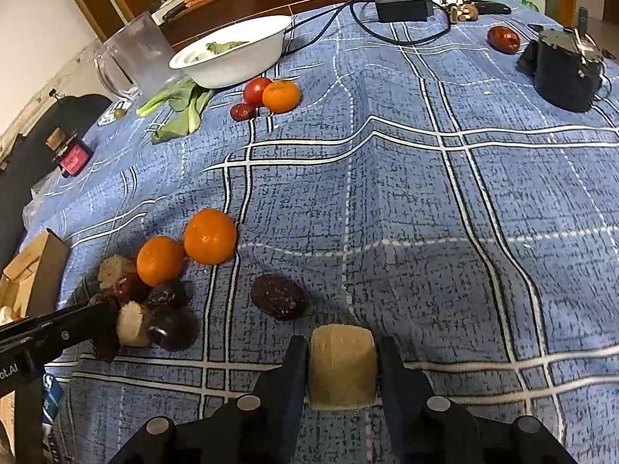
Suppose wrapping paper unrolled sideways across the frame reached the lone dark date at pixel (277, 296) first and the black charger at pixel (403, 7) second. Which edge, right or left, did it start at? Left
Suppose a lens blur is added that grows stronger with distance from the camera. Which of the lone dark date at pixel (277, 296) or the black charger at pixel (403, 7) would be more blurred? The black charger
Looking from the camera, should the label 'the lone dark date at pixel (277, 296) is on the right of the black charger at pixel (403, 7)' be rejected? Yes
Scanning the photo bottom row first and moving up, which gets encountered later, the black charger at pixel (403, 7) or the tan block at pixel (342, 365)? The black charger
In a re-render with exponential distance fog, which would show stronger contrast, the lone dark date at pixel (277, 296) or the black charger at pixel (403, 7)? The lone dark date
